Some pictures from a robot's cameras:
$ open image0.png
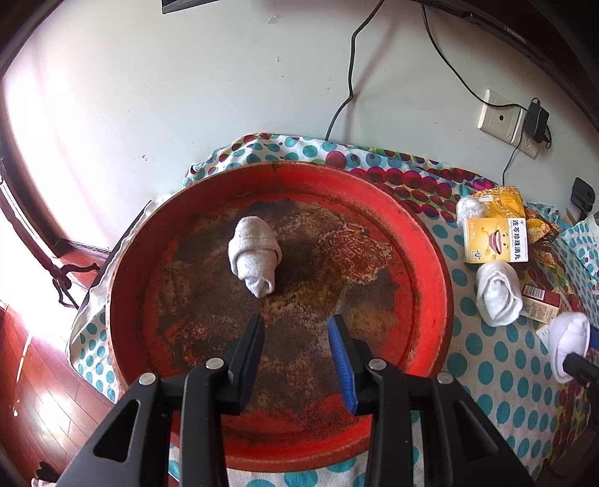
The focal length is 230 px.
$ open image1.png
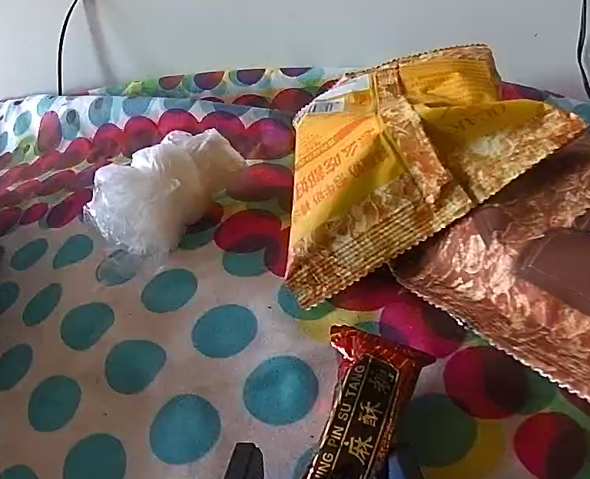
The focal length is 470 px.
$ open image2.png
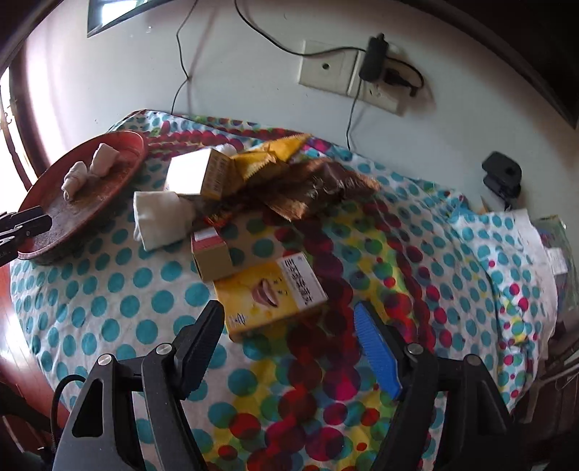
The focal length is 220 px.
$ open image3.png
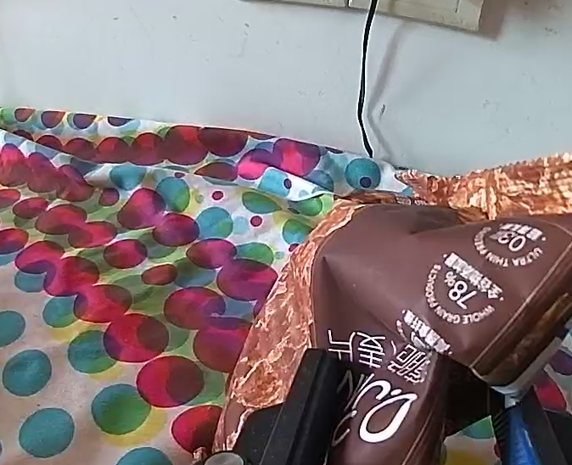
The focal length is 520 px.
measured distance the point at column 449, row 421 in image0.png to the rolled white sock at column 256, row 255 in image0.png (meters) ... 0.184
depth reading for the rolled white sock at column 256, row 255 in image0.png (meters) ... 0.200
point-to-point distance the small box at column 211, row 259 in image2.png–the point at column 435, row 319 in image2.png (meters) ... 0.247
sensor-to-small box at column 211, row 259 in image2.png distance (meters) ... 0.168
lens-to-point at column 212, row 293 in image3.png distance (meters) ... 0.257
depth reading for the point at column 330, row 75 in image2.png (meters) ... 0.275
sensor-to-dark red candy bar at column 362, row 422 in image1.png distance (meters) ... 0.114
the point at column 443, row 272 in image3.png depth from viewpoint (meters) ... 0.089
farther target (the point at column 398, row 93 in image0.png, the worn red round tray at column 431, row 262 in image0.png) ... point at column 398, row 93 in image0.png
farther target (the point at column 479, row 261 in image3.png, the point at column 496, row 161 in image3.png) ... point at column 496, row 161 in image3.png
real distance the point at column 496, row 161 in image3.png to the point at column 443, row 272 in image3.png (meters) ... 0.286
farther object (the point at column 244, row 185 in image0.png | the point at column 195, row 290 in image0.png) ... point at column 244, row 185 in image0.png
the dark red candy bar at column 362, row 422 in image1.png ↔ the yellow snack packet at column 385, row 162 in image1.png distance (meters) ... 0.085
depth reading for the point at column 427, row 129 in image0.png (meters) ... 0.309
